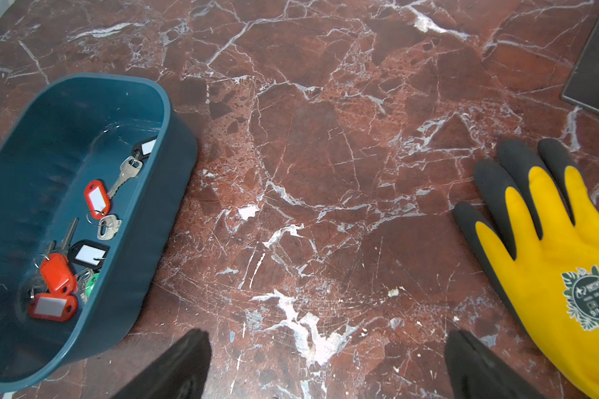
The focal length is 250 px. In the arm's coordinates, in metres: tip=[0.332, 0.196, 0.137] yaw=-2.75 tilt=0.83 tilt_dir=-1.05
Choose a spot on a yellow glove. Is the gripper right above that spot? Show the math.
Yellow glove: pixel (580, 281)
Spot straight below the gripper: (349, 316)
Gap right in the image ≈ 0.168 m
Gap up in the image ≈ 0.026 m
Image right, in the arm's axes = (cos(yaw), sin(yaw)) = (cos(-2.75), sin(-2.75)) = (-0.924, -0.382)
Image up, in the arm's axes = (-sin(yaw), cos(yaw)) = (0.382, -0.924)
Move = gap right * image right + gap up * image up = 0.168 * (-0.924, -0.382) + 0.026 * (0.382, -0.924) = (-0.145, -0.088) m
New position = tip + move = (0.332, 0.196) + (-0.145, -0.088) = (0.187, 0.108) m
Length of the move = sqrt((-0.145)^2 + (-0.088)^2) = 0.170 m
Lined up (within 0.02 m)? 0.170 >= 0.02, so no
